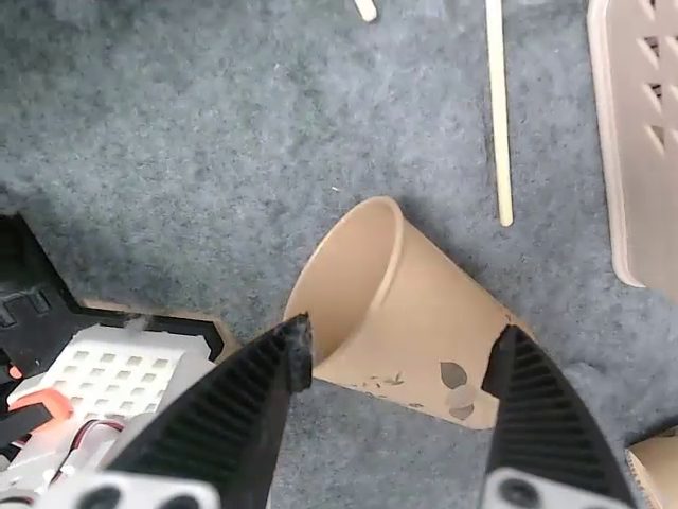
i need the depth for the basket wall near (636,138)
19 cm

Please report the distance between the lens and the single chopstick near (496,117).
20 cm

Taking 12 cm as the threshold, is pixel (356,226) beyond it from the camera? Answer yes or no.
yes

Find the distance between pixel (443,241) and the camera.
22 cm

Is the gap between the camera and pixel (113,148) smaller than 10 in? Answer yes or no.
yes

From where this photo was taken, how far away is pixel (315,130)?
20 cm

